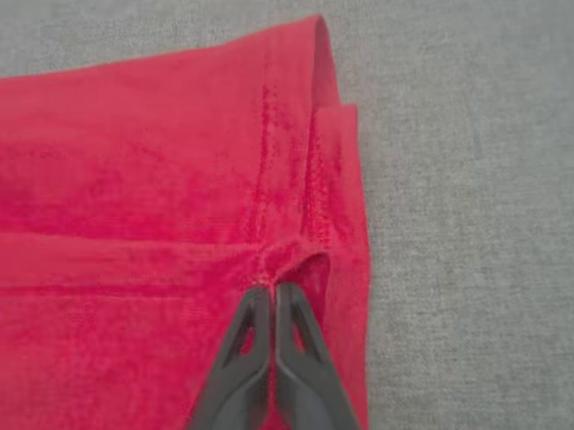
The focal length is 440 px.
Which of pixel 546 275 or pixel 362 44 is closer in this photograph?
pixel 546 275

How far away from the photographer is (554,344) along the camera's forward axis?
0.111 meters

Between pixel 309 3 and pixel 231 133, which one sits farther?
pixel 309 3

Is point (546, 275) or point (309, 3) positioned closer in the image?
point (546, 275)

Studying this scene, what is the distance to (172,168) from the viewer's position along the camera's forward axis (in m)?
0.123

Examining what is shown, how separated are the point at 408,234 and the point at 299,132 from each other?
0.043 metres

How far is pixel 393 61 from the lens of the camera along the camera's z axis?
153 mm

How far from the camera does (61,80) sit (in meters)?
0.139

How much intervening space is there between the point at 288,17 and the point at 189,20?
0.135 feet

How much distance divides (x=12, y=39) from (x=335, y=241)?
0.585 feet

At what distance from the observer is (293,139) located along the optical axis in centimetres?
12.5

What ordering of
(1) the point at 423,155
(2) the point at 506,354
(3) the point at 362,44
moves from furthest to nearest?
(3) the point at 362,44, (1) the point at 423,155, (2) the point at 506,354

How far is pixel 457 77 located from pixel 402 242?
0.062m

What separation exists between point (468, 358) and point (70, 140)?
124 mm

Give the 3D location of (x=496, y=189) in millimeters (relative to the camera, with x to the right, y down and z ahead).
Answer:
(60, -7, 129)

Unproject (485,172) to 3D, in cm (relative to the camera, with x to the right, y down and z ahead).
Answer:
(5.8, -1.3, 13.2)

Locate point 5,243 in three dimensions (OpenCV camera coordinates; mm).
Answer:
(-79, 8, 118)

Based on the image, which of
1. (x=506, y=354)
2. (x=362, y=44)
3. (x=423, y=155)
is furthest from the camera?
(x=362, y=44)

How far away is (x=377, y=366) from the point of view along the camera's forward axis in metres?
0.113

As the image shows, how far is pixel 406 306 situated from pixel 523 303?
30 millimetres

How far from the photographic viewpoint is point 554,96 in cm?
14.0

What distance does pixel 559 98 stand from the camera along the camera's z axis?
0.457 feet

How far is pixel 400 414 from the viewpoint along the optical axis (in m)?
0.109
